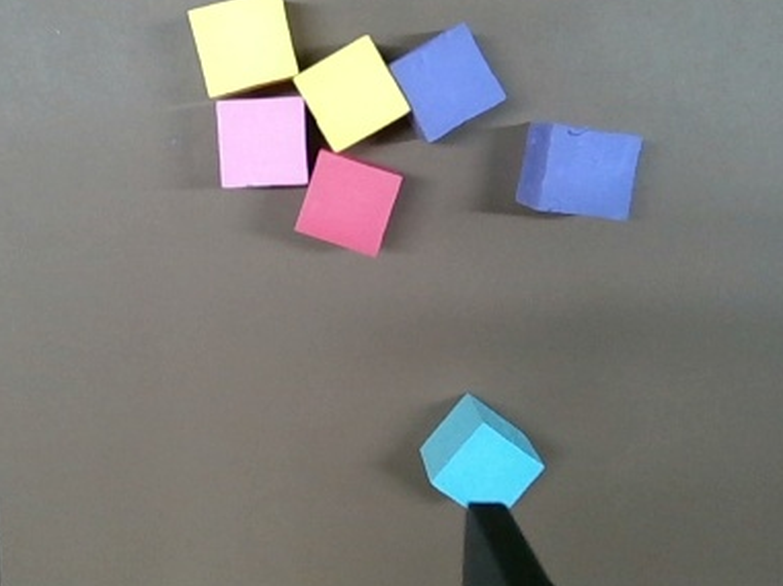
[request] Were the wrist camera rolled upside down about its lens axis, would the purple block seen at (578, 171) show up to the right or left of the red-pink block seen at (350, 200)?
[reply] left
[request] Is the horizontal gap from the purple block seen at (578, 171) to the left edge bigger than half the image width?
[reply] yes
